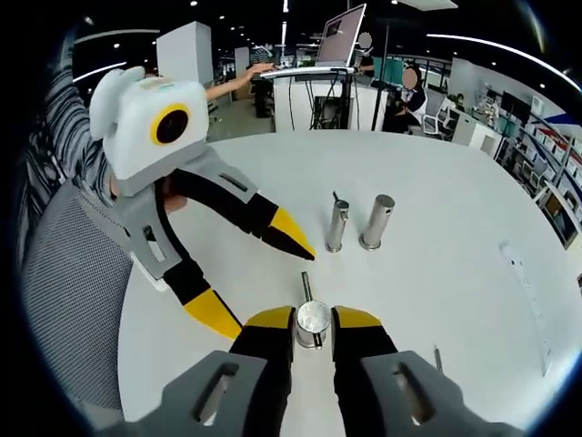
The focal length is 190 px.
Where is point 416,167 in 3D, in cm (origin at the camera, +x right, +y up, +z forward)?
(24.4, 12.0, 35.1)

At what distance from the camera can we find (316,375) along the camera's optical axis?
119 mm

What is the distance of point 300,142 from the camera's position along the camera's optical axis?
0.408m

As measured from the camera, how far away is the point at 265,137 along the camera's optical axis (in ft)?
1.414

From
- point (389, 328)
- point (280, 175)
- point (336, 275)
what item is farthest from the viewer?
point (280, 175)

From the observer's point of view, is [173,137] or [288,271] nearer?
[173,137]

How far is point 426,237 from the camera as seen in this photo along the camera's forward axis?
0.715 ft

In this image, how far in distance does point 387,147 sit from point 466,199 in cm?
22.7

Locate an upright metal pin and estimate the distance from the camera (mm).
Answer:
(314, 320), 96 mm

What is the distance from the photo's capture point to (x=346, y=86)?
1.935ft

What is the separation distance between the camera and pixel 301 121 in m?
1.841

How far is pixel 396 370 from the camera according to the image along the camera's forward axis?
0.042m

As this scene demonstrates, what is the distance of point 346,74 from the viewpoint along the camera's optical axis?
15.38 inches

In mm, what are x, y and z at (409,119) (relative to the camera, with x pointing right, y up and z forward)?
(1222, 1176, 1719)

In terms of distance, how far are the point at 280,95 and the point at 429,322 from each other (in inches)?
80.39

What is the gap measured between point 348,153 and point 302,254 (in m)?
0.293

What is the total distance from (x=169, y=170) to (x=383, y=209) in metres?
0.179

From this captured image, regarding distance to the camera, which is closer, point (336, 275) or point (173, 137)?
point (173, 137)
